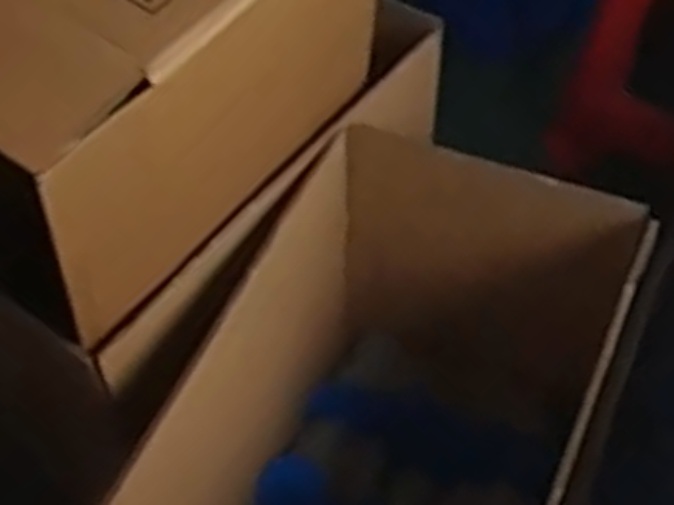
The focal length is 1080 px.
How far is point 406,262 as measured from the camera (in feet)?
4.001

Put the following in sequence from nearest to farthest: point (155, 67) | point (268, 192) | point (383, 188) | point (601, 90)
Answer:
point (155, 67)
point (268, 192)
point (383, 188)
point (601, 90)

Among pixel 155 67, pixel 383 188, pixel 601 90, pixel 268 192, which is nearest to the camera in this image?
pixel 155 67

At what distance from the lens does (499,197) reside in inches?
46.92

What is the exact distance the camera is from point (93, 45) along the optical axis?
0.844 meters

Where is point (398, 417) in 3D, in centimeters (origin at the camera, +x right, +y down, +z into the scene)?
(7.4, 19.7, 128.4)

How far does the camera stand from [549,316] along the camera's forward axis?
1246 mm

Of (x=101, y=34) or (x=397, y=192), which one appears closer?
(x=101, y=34)

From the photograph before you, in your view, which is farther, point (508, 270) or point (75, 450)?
point (508, 270)

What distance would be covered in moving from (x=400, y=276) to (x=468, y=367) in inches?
5.68

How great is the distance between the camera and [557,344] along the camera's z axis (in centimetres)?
125.3

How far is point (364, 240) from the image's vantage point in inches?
47.13

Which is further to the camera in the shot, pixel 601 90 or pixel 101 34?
pixel 601 90

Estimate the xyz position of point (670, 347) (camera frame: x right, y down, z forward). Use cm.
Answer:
(43.1, 12.3, 139.0)

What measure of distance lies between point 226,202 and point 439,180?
26.7cm

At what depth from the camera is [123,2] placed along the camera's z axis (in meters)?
0.848

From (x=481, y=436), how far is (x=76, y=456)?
483mm

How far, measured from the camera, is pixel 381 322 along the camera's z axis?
1251mm

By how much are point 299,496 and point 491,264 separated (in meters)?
0.338

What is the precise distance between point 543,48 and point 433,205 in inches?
30.17

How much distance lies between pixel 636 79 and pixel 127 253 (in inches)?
41.56

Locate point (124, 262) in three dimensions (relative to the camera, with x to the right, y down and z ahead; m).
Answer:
(-0.186, 0.009, 0.945)

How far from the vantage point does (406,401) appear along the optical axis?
1.280 meters
